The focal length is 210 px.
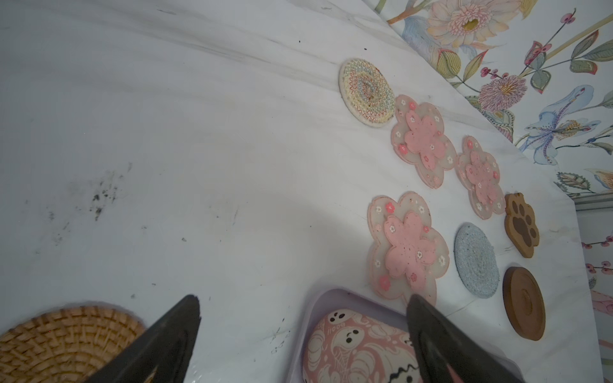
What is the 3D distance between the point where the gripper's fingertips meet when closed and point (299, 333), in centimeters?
14.3

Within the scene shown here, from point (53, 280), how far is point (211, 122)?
0.529 ft

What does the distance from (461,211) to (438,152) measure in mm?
103

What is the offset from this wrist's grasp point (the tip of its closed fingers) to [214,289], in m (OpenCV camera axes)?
(-0.077, 0.033, 0.093)

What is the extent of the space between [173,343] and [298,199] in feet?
0.570

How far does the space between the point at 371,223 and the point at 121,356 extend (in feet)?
0.840

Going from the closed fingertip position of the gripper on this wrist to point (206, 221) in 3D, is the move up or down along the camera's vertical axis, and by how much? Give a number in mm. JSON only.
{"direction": "up", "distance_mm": 21}

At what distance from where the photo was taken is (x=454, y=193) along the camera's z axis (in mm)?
372

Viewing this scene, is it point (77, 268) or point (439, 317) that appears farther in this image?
point (77, 268)

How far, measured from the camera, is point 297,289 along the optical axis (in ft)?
0.716

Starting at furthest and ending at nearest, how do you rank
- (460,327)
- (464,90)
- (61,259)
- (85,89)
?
(464,90), (460,327), (85,89), (61,259)

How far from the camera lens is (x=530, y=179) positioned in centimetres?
51.8

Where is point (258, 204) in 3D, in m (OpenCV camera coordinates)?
(-0.046, 0.017, 0.221)

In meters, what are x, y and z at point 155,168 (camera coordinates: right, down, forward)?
(-0.130, -0.015, 0.189)

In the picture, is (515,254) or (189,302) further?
(515,254)

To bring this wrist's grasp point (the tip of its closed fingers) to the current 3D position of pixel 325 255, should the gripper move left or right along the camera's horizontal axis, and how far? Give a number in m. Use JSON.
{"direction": "right", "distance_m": 0.025}

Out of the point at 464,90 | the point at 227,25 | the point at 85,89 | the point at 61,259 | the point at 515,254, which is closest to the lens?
the point at 61,259

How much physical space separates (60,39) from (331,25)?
1.024 ft

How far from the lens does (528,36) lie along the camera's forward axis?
39.4 centimetres

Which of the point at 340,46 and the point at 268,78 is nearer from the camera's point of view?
the point at 268,78

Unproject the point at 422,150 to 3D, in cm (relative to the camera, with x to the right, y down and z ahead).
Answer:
(19.7, -5.5, 35.7)

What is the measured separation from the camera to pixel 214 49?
0.782 feet

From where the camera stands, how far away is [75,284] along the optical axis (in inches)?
5.99

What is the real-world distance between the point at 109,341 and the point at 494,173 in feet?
2.028

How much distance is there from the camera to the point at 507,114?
518 mm

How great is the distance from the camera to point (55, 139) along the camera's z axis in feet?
0.538

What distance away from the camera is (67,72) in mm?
176
